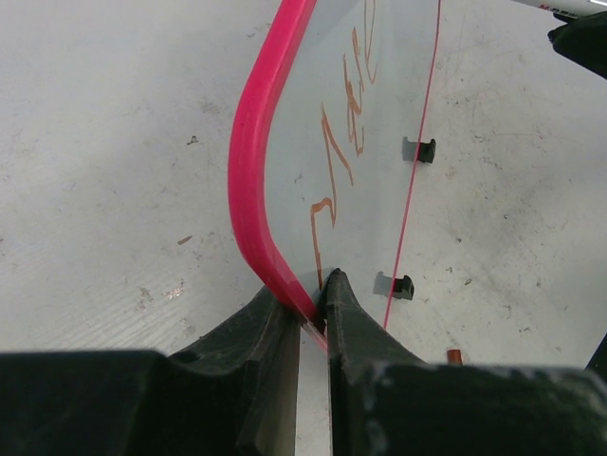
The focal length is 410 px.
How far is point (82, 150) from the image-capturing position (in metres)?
0.34

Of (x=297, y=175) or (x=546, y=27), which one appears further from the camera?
(x=546, y=27)

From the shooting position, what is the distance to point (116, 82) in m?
0.36

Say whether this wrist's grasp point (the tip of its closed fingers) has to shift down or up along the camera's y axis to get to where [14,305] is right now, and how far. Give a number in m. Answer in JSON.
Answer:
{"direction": "down", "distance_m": 0.034}

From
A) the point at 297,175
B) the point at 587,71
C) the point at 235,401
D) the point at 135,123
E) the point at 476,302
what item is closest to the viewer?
the point at 235,401

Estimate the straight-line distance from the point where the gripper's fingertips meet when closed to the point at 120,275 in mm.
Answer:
217

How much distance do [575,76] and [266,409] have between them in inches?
28.13

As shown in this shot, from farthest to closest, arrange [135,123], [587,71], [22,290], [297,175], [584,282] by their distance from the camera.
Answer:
[587,71], [584,282], [135,123], [22,290], [297,175]

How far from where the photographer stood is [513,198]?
18.50 inches

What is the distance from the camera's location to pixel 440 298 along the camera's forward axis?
15.50 inches

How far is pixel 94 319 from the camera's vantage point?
0.30m

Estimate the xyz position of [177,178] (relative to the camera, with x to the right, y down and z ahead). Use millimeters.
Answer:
(-106, -42, 353)

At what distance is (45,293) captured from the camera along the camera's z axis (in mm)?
295

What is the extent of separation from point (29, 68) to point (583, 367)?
0.60 m

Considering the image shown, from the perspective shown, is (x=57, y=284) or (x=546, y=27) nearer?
(x=57, y=284)

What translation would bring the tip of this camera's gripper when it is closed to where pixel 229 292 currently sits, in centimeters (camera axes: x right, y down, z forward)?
(-6.2, 3.3, 18.5)

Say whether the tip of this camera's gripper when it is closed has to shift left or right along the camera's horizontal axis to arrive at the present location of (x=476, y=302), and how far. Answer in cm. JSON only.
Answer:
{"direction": "right", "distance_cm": 17.3}

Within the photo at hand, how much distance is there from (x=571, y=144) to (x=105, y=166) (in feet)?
1.86

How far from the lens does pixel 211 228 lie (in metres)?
0.35

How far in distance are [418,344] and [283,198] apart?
1.025 feet

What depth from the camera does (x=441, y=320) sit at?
0.39m

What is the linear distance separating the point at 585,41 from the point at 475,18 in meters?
0.49

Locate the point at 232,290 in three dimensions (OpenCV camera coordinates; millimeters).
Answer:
(-57, 50, 336)

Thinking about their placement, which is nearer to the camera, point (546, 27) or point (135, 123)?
point (135, 123)

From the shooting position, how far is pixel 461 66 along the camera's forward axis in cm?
51.9

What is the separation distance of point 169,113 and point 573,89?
56.9 centimetres

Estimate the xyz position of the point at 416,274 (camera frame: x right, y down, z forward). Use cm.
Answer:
(11.1, 4.5, 39.4)
